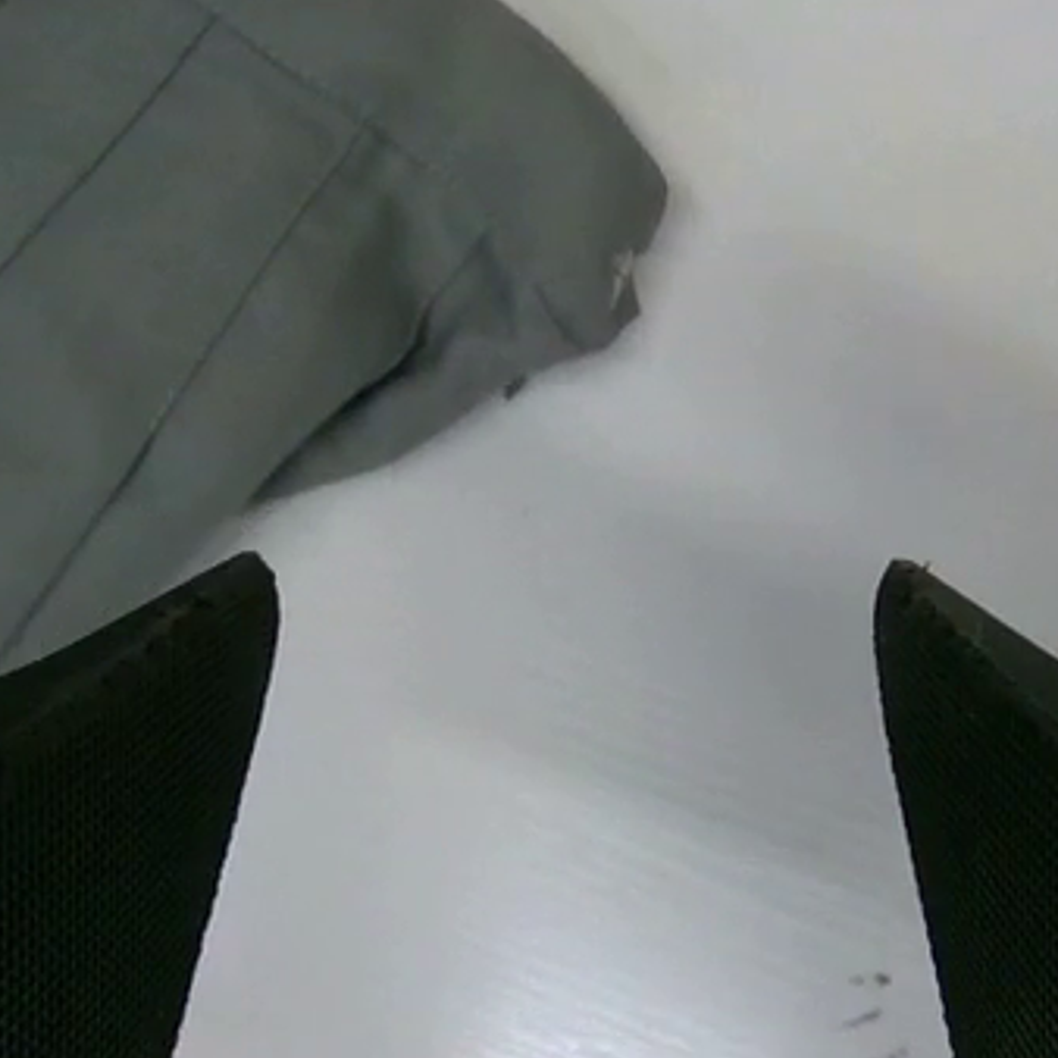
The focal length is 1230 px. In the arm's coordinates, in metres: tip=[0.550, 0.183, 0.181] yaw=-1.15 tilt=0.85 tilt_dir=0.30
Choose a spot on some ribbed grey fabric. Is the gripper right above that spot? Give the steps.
Ribbed grey fabric: pixel (73, 192)
Where the gripper would land: (511, 487)
Gap right in the image: about -0.102 m
Gap up in the image: about 0.070 m
Image right, in the arm's axes = (cos(yaw), sin(yaw)) = (cos(-1.15), sin(-1.15)) = (0.408, -0.913)
Image up, in the arm's axes = (-sin(yaw), cos(yaw)) = (0.913, 0.408)
Move = gap right * image right + gap up * image up = -0.102 * (0.408, -0.913) + 0.070 * (0.913, 0.408) = (0.022, 0.122) m
Target = tip + move = (0.550, 0.183) + (0.022, 0.122) = (0.572, 0.305) m
Length of the move = sqrt(0.022^2 + 0.122^2) = 0.124 m
Lined up (within 0.02 m)? 0.124 >= 0.02, so no
